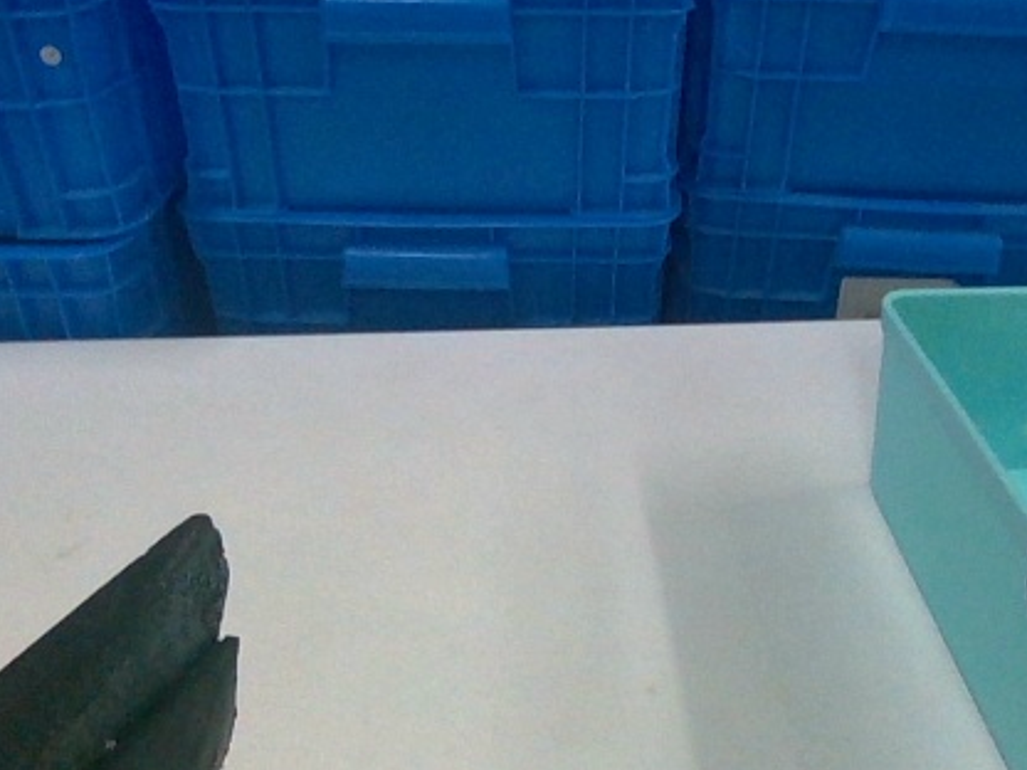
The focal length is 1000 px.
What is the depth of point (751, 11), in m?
0.60
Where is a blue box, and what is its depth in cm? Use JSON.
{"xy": [492, 80], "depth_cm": 57.5}
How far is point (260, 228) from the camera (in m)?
0.62
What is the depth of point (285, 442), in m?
0.51
